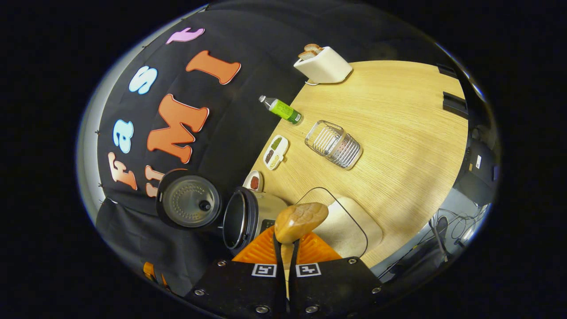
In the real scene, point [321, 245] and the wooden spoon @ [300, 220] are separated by 3.5 cm, point to point.
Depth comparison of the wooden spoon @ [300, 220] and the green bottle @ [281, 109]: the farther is the green bottle.
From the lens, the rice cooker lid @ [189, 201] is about 37.1 cm away.
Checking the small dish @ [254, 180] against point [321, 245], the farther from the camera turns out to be the small dish @ [254, 180].
